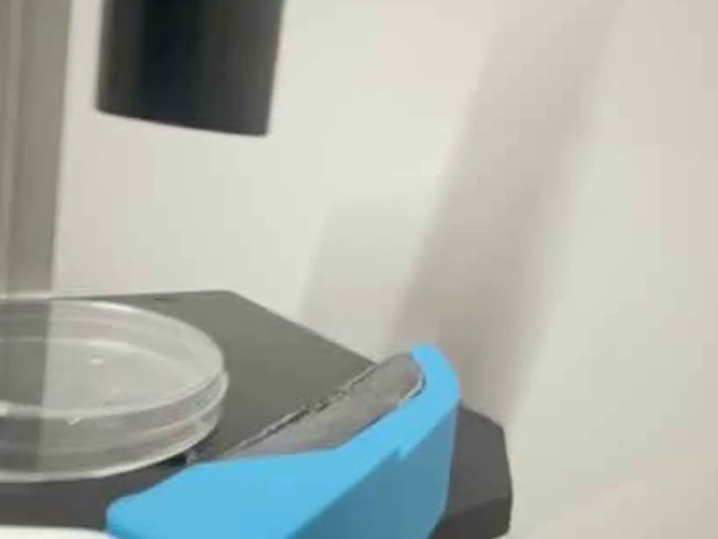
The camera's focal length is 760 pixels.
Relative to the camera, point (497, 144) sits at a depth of 37.0 cm.
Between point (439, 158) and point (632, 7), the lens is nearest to point (632, 7).
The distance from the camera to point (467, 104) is 37.9 cm.
